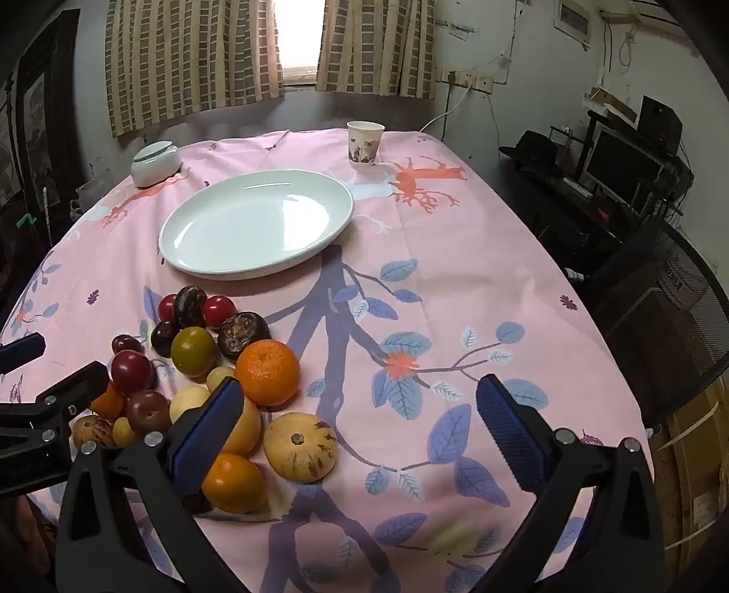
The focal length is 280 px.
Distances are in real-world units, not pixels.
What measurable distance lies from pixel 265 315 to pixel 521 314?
24.7 cm

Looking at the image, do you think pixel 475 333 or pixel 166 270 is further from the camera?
pixel 166 270

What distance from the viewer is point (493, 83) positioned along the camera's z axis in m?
0.891

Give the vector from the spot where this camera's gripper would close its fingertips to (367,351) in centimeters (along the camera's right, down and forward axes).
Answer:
(0.4, 0.6, 9.4)

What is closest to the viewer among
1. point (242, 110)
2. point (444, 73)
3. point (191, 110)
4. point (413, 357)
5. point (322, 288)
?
point (413, 357)

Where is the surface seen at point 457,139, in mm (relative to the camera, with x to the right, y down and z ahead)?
(449, -735, 1095)

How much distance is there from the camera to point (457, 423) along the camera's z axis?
17.6 cm

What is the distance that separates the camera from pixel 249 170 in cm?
49.6

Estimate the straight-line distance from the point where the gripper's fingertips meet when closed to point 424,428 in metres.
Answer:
0.082

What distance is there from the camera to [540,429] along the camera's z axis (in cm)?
6.5

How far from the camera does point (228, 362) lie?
206 mm

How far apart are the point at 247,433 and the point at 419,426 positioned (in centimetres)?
11.4

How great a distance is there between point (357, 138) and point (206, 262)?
0.354 m

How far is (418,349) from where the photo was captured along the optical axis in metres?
0.223

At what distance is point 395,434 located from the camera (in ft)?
0.568

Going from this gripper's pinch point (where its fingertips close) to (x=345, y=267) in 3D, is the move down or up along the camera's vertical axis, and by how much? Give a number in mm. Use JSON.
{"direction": "up", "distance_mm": 68}

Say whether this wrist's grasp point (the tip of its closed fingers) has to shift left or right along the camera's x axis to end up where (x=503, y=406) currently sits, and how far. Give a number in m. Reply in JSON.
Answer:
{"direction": "right", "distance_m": 0.047}

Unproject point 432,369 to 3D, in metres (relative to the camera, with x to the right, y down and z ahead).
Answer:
(0.055, 0.055, 0.209)

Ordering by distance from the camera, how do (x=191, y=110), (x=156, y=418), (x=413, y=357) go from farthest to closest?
(x=191, y=110)
(x=413, y=357)
(x=156, y=418)

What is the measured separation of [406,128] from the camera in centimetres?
107.1

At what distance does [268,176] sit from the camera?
1.319 feet

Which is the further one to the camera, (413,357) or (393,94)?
(393,94)

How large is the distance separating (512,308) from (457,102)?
1173 mm

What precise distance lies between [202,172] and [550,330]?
66.3cm

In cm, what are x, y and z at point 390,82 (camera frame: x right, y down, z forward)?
(10.9, -79.4, 80.3)

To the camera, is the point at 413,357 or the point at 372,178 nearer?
the point at 413,357

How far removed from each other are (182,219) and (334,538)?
15.70 inches
